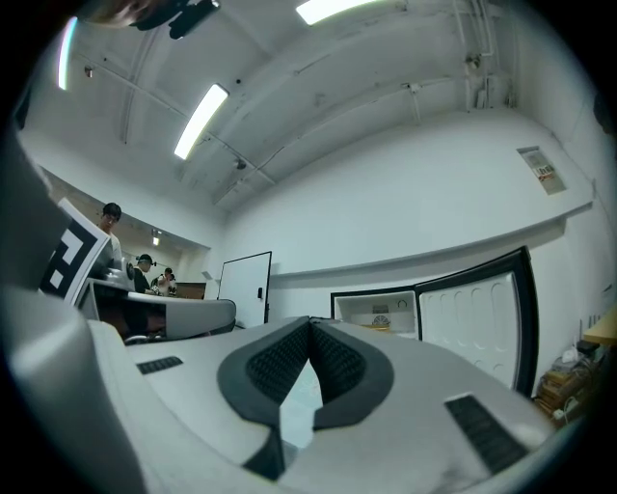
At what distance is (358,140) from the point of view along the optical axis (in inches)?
63.04

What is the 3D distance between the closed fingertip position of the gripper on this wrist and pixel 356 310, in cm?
82.0

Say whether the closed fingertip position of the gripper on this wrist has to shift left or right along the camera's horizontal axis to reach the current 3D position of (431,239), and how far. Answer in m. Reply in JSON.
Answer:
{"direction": "right", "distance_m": 0.893}

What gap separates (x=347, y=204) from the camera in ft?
4.556

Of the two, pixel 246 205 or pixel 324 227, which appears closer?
pixel 324 227

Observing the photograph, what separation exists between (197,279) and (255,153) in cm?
300.9

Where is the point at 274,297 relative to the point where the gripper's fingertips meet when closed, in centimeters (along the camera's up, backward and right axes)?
(-59.4, -159.2, -42.2)

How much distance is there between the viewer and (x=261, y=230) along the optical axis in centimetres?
210.9

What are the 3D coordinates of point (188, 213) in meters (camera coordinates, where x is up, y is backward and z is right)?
(0.633, -2.421, -2.449)

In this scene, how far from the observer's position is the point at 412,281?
95.8 cm

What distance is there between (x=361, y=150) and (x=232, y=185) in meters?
2.221

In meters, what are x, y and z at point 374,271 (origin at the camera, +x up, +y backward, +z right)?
(-0.226, -1.158, 0.551)

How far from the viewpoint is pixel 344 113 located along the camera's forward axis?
4.094 ft

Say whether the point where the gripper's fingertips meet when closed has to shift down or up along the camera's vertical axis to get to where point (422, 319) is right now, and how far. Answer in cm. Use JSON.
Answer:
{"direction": "down", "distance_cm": 20.8}

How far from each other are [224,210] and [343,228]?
9.878 ft

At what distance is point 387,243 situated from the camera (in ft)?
3.500

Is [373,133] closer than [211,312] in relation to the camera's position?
No

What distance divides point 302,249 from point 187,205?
8.860ft

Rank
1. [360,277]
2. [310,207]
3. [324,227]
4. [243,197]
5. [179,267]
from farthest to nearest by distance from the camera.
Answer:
[179,267] → [243,197] → [310,207] → [324,227] → [360,277]

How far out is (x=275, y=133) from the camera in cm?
170.1

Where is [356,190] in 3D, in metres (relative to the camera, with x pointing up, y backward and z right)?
(0.549, -1.381, 0.473)

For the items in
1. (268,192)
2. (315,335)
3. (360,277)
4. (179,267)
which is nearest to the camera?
(315,335)

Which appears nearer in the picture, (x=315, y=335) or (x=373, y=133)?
(x=315, y=335)

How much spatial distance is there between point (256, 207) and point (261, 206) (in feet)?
0.468

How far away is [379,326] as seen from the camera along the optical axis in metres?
0.634

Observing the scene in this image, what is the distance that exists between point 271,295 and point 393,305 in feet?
4.707

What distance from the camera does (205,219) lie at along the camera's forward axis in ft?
8.976
